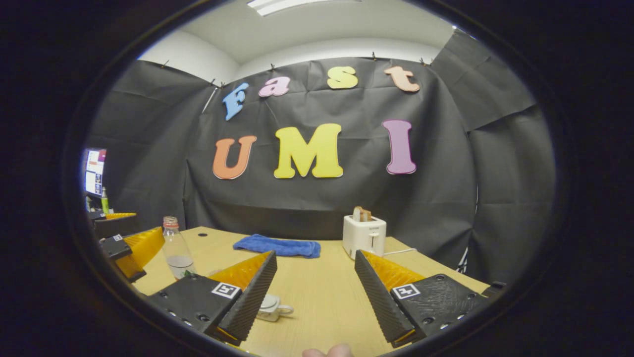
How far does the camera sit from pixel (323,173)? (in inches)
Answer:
29.6 in
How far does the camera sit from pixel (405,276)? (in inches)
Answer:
3.2 in
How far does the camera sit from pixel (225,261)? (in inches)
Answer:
16.4 in
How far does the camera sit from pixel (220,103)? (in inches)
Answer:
38.8 in
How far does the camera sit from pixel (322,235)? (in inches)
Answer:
28.8 in
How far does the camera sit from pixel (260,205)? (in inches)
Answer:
30.4 in
